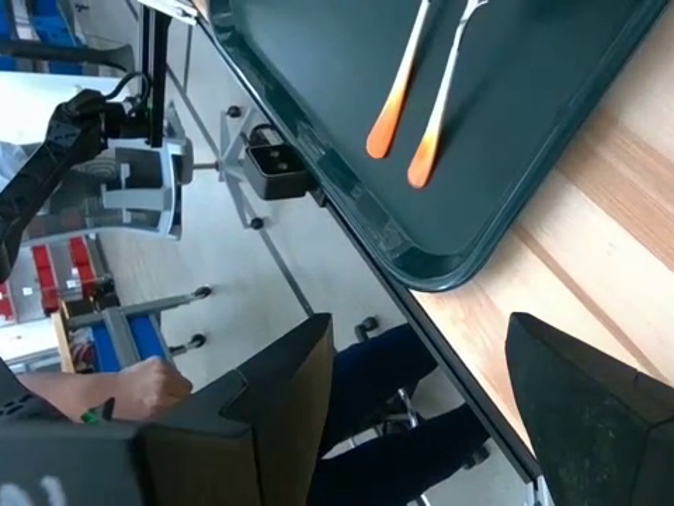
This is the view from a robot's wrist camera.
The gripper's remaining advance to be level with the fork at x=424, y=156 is 221 mm.
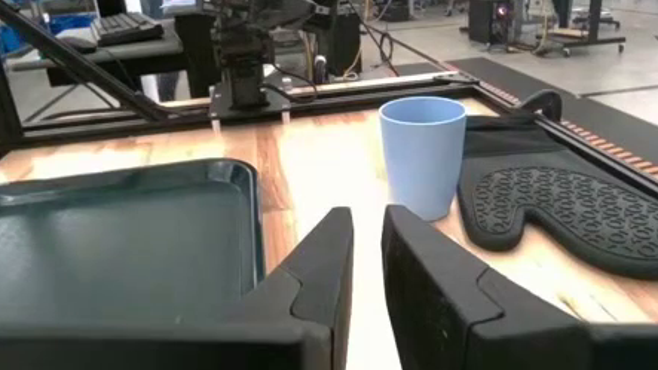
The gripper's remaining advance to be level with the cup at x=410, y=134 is 301 mm.
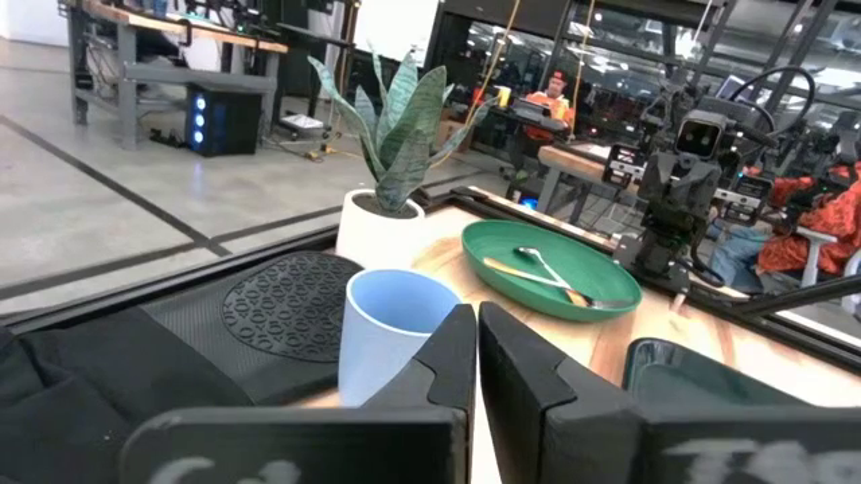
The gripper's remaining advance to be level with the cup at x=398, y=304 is 167 mm.
